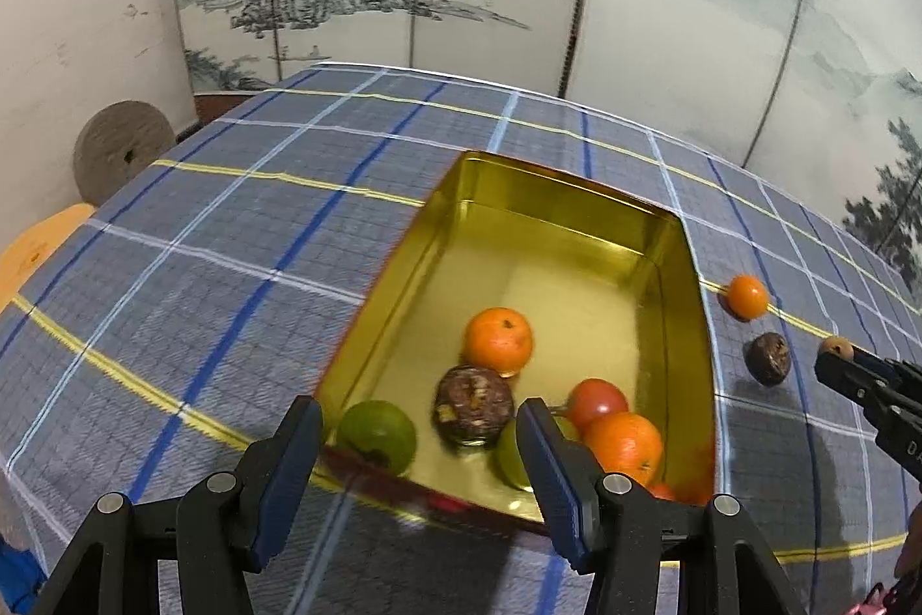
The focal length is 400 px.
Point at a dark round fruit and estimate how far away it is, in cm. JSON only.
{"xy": [474, 400], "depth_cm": 17.4}
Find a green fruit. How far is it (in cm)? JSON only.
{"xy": [374, 429], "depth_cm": 15.6}
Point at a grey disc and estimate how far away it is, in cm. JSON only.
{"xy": [127, 135], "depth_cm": 110.4}
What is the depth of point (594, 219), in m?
0.282
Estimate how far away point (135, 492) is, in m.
0.152
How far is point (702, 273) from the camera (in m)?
0.280
